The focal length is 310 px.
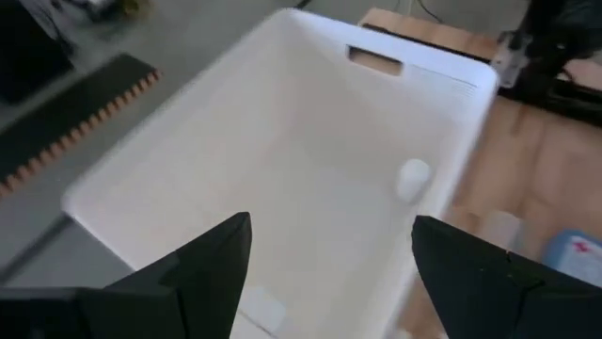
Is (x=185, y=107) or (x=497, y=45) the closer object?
(x=185, y=107)

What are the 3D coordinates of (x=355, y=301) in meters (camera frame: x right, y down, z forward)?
(0.070, 0.176, 0.415)

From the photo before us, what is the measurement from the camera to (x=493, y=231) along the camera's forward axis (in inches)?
16.33

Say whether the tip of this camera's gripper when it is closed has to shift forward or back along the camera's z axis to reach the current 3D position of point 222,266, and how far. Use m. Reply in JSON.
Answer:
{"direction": "back", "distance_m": 0.031}

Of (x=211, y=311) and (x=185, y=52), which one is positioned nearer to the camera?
(x=211, y=311)

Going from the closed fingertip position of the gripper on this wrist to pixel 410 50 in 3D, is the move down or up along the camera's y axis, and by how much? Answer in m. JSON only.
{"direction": "up", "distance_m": 0.174}

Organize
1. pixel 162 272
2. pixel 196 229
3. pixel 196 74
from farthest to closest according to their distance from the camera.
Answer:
pixel 196 74 → pixel 196 229 → pixel 162 272

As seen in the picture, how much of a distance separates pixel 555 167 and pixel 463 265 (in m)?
0.585

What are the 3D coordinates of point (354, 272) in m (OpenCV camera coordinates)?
(0.073, 0.143, 0.437)

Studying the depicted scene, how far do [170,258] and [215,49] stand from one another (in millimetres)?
2367

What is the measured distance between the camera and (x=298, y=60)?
0.498 m

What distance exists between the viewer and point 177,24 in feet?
7.834

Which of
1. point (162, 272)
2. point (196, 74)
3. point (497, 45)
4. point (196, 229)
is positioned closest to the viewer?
point (162, 272)

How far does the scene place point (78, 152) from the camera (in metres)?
1.736

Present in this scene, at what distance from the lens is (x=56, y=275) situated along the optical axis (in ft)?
4.406

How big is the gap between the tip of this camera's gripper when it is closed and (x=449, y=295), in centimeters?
4.3

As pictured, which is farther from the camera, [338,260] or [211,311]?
[338,260]

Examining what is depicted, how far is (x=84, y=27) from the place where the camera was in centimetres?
245.9

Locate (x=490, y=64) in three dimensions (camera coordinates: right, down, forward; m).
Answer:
(0.408, -0.236, 0.659)

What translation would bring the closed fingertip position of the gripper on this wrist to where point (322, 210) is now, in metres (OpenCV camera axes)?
(0.020, 0.042, 0.385)

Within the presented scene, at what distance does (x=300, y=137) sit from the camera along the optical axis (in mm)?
579

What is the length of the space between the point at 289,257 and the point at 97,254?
1.336m

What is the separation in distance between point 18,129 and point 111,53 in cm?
80.1

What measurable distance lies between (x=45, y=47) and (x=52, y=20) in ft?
1.730

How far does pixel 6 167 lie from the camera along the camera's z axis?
5.623ft

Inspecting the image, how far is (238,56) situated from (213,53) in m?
1.958

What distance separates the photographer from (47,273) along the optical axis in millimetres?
1351
